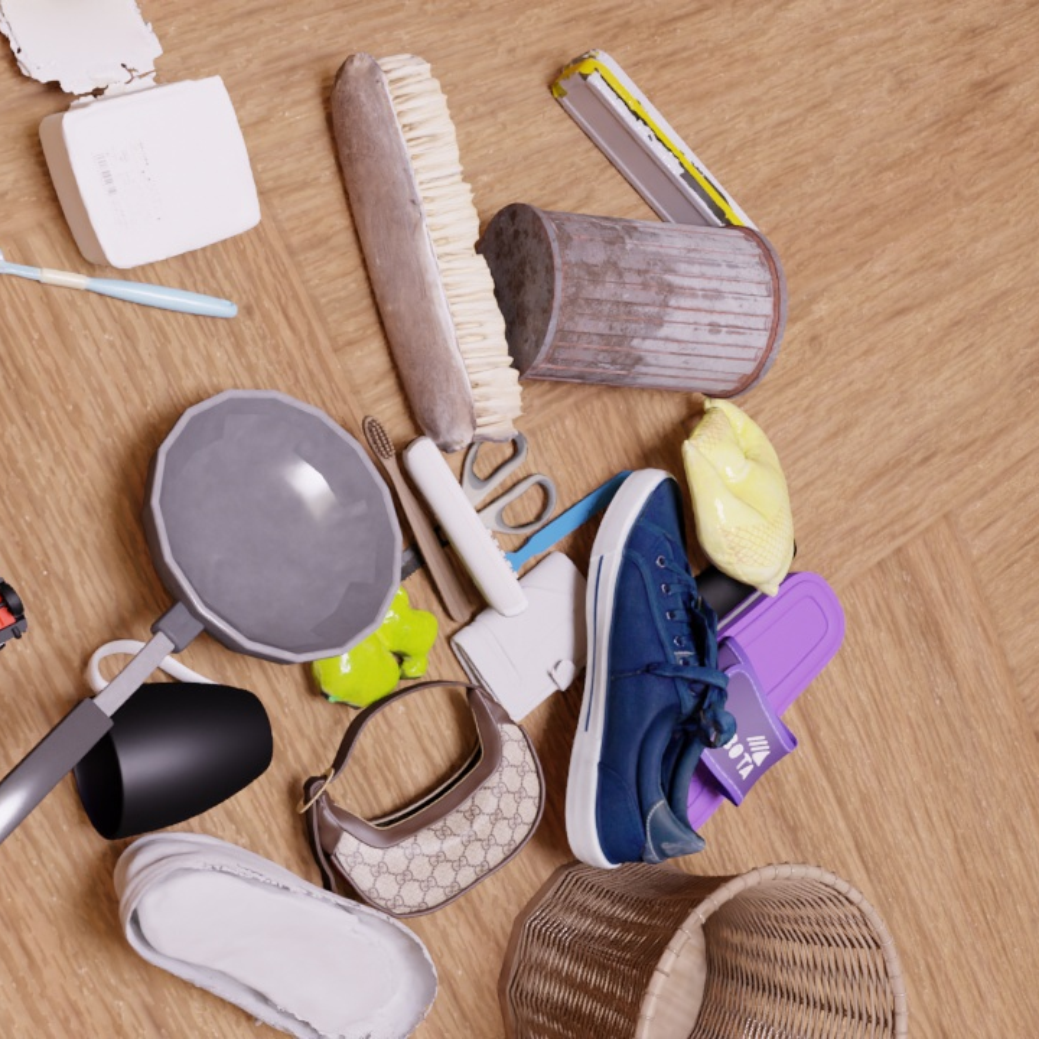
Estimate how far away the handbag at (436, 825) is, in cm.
88.3
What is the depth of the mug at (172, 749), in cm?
79.5
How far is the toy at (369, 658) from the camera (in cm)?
88.5
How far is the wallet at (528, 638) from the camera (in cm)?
95.6
